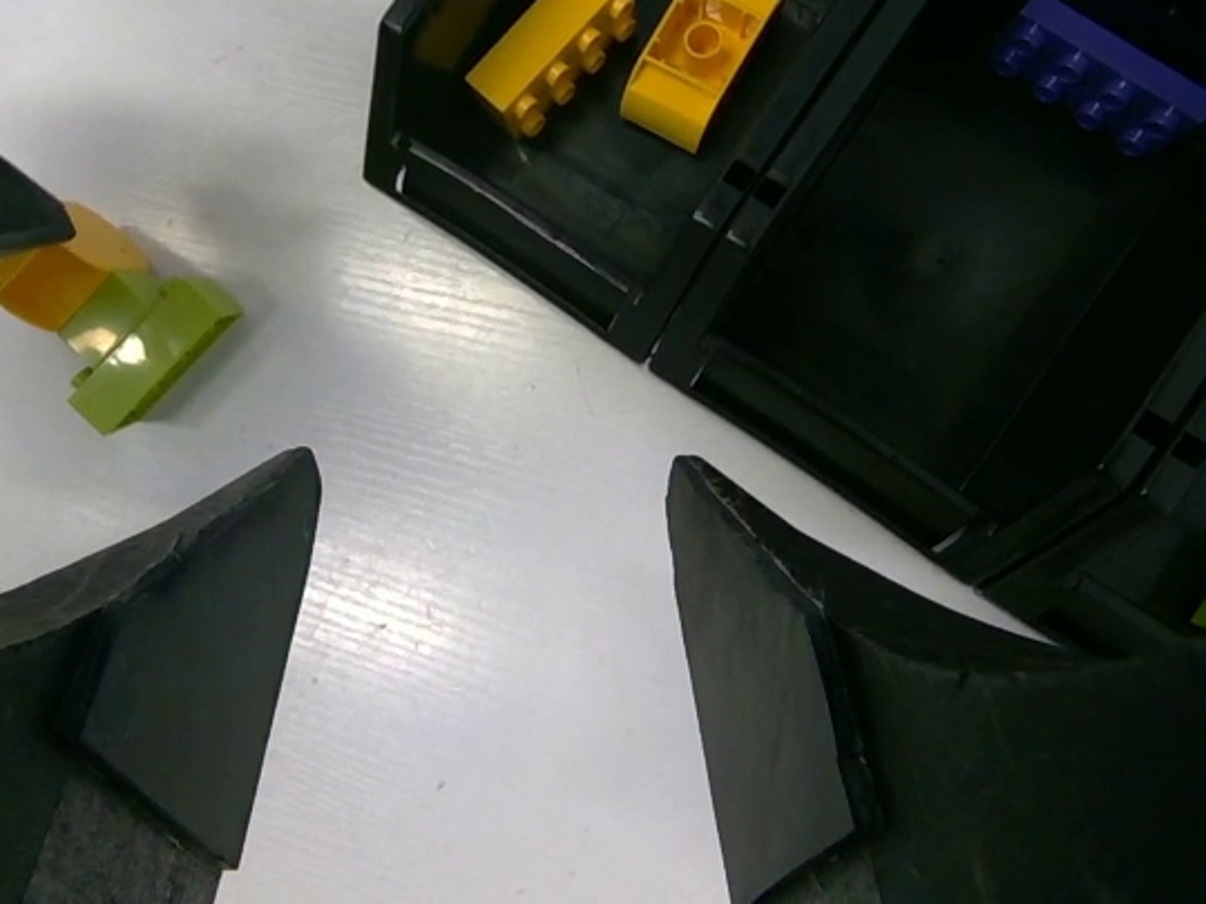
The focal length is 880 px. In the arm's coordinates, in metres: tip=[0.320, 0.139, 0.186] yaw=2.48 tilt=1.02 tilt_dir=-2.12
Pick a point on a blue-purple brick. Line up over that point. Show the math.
Blue-purple brick: at (1104, 68)
Spot straight below the gripper: (600, 478)
Offset right in the picture ≈ 0.160 m
Offset up in the picture ≈ 0.123 m
Picture right, in the arm's axes = (cos(yaw), sin(yaw)) = (cos(2.48), sin(2.48)) = (-0.789, 0.614)
Picture up, in the arm's axes = (-sin(yaw), cos(yaw)) = (-0.614, -0.789)
Move = offset right × picture right + offset up × picture up = 0.160 × (-0.789, 0.614) + 0.123 × (-0.614, -0.789) = (-0.202, 0.001) m
Target = tip + move = (0.320, 0.139) + (-0.202, 0.001) = (0.118, 0.140) m
Length of the move = √((-0.202)² + 0.001²) = 0.202 m
Already lined up (within 0.02 m)? 0.202 ≥ 0.02, so no
